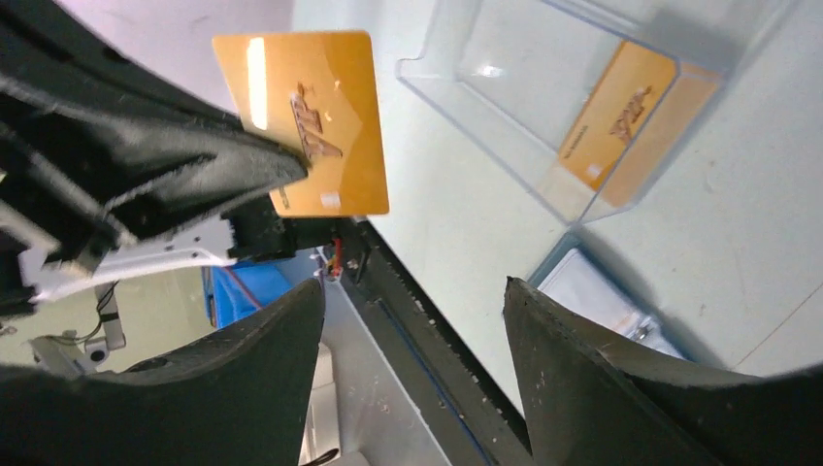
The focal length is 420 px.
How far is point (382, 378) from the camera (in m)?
0.560
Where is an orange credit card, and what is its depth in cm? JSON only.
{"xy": [298, 75], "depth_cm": 14.5}
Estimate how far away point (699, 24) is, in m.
0.217
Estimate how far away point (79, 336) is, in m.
0.822
